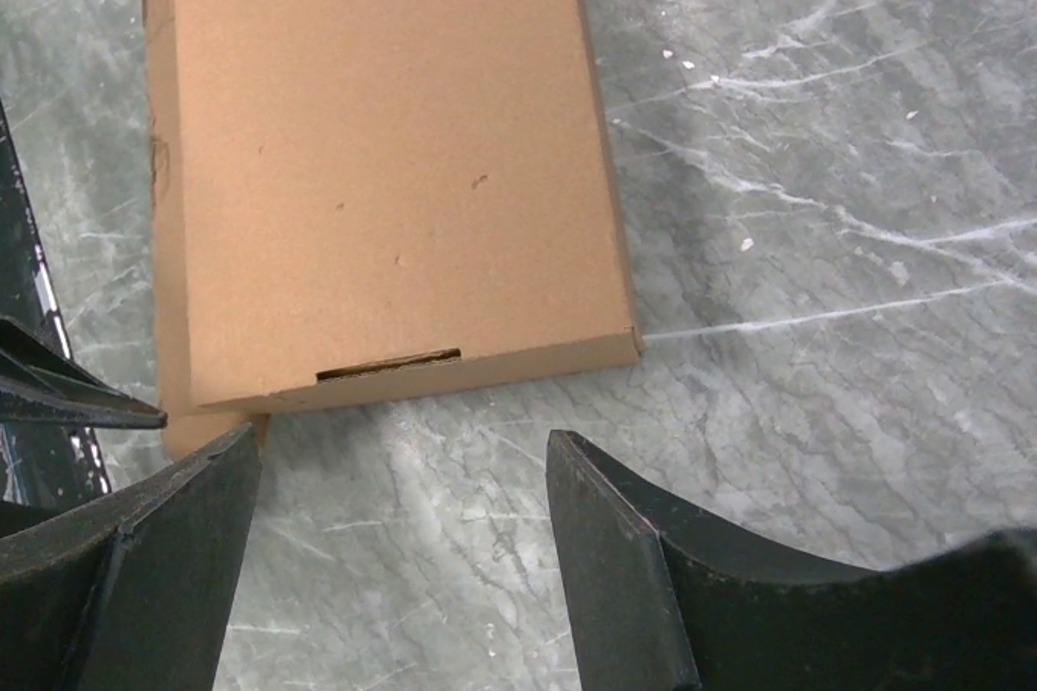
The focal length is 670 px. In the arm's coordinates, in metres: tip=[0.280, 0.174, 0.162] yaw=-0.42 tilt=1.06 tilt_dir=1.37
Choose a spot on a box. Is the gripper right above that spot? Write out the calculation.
Box: pixel (390, 251)
Spot straight below the gripper: (542, 455)
Error right in the image ≈ -0.044 m
Error up in the image ≈ 0.078 m
Image right, in the arm's axes = (cos(yaw), sin(yaw)) = (cos(-0.42), sin(-0.42)) = (0.913, -0.408)
Image up, in the arm's axes = (-sin(yaw), cos(yaw)) = (0.408, 0.913)
Move = error right · image right + error up · image up = -0.044 · (0.913, -0.408) + 0.078 · (0.408, 0.913) = (-0.008, 0.089) m
Goal = tip + move = (0.280, 0.174) + (-0.008, 0.089) = (0.272, 0.263) m
Distance to move = √((-0.008)² + 0.089²) = 0.089 m
Lined up (within 0.02 m)? 0.089 ≥ 0.02, so no
